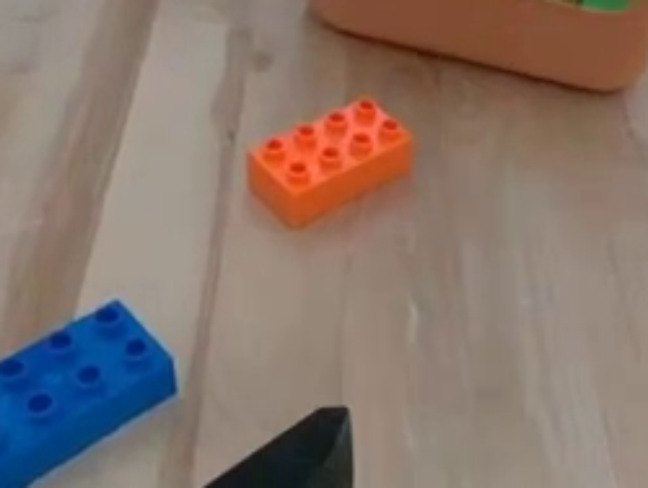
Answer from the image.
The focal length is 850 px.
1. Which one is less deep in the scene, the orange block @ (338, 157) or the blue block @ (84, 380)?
blue block
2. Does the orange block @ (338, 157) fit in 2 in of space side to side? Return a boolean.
True
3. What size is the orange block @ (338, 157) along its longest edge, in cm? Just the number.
6.6
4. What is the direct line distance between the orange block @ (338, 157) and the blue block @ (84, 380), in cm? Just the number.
13.1
